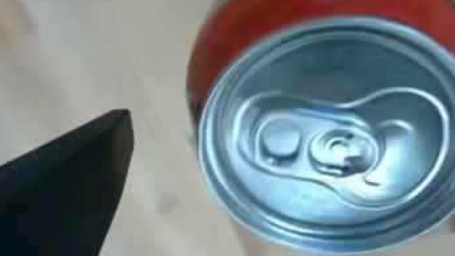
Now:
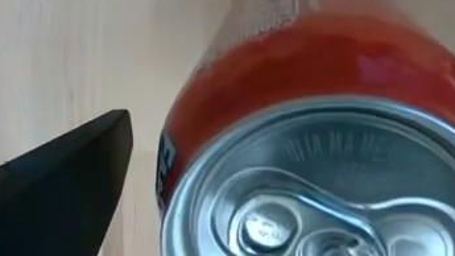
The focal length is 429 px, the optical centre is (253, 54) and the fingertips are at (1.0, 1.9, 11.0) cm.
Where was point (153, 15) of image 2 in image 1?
[169, 14]
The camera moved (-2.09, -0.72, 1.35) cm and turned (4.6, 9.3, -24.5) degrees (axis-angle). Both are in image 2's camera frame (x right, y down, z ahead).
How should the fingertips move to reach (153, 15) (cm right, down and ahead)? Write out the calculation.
Match in image 1: (169, 14)
Lens distortion: small
With the camera's turn undone = (169, 14) rotated by (-4.6, -9.3, 24.5) degrees = (115, -1)
Shift in x = 115 - 153 = -38 px
Pixels from centre = 115 - 253 = -138 px
Depth = (focal length * move right - pixels from centre * move ahead) / shift = (429 * (-2.09) - (-138) * 1.35) / (-38) = (-896.61 - (-186.3)) / (-38) = -710.31 / (-38) = 18.7 cm
Right of the camera = (x - centre x) * depth / focal length = (153 - 253) * 18.7 / 429 = -4.4 cm
Down from the camera = (y - centre y) * depth / focal length = (15 - 54) * 18.7 / 429 = -1.7 cm
From the fingertips = (right, down, depth) - fingertips = (-4.4, -1.7, 18.7) - (1.0, 1.9, 11.0) = (-5.4, -3.6, 7.7) cm
Would closing now pinch that exact spot? no
